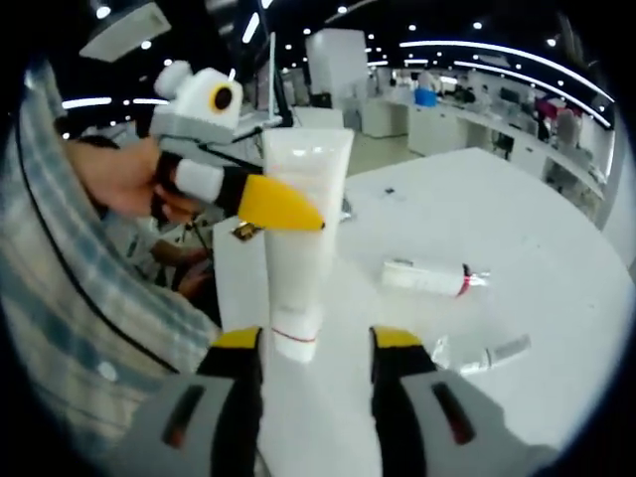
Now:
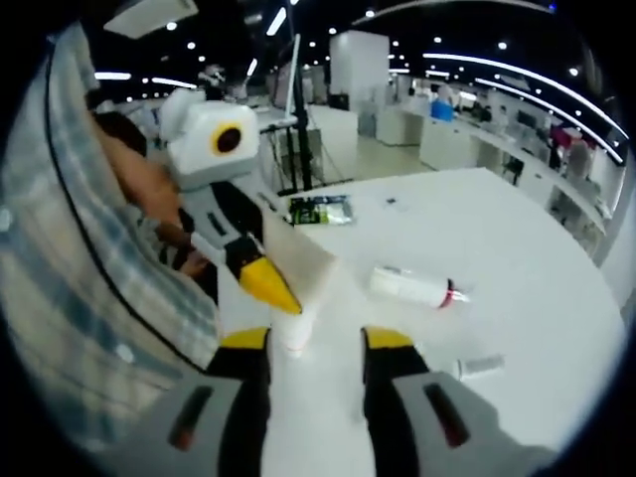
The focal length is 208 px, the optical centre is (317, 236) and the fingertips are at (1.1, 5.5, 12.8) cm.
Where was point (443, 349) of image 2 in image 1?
[467, 338]
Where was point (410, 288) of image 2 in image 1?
[425, 279]
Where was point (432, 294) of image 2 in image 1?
[449, 283]
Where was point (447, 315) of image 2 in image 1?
[465, 302]
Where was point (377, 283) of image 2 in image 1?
[388, 277]
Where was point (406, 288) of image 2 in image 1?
[420, 280]
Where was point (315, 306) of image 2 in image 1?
[320, 305]
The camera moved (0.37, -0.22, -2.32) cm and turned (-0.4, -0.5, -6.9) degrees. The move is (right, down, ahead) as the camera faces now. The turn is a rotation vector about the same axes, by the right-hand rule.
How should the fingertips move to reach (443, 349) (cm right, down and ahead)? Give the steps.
Same point in image 1: (467, 338)
Lens distortion: too large to triangulate
Depth ≈ 20.9 cm
Right of the camera ≈ 16.8 cm
Down from the camera ≈ 15.1 cm
From the fingertips = (right, down, depth) − fingertips = (16.8, 15.1, 20.9) − (1.1, 5.5, 12.8) = (15.7, 9.6, 8.1) cm
If I closed now, would that point be between the fingertips? no
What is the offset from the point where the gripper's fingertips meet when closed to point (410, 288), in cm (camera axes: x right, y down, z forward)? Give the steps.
Same point in image 1: (425, 279)
Lens distortion: too large to triangulate
Depth ≈ 26.0 cm
Right of the camera ≈ 12.9 cm
Down from the camera ≈ 7.2 cm
From the fingertips = (right, down, depth) − fingertips = (12.9, 7.2, 26.0) − (1.1, 5.5, 12.8) = (11.8, 1.7, 13.2) cm
If I closed now, would that point be between the fingertips? no
